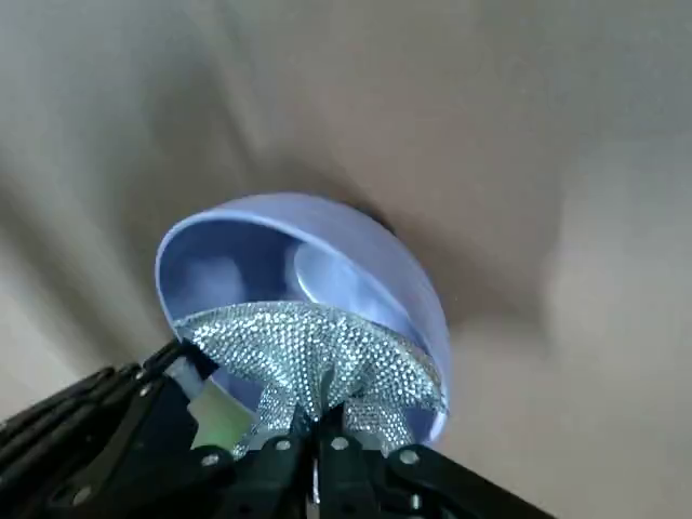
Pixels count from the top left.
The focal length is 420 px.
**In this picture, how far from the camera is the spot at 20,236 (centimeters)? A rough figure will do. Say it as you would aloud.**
thirty-two centimetres

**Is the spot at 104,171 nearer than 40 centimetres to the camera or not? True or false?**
true

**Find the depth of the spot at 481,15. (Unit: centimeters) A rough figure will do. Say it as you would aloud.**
thirteen centimetres

